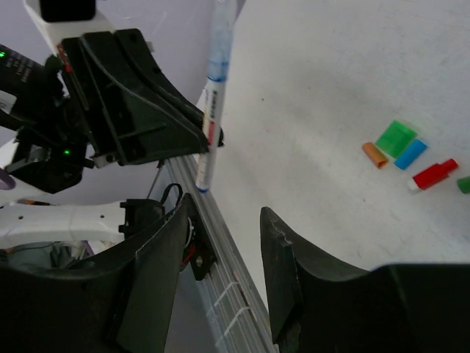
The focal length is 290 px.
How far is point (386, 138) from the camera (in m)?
0.29
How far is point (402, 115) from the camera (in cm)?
29.3
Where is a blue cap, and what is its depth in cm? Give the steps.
Location: (418, 146)
Endpoints: (398, 166), (422, 142)
Size in pixels = sqrt((422 - 398)^2 + (166 - 142)^2) = 34 px
Real size ≈ 3.0 cm
Distance from the camera = focal length * real size / size in pixels = 290 * 3.0 / 34 = 25.6 cm
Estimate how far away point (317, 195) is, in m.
0.36
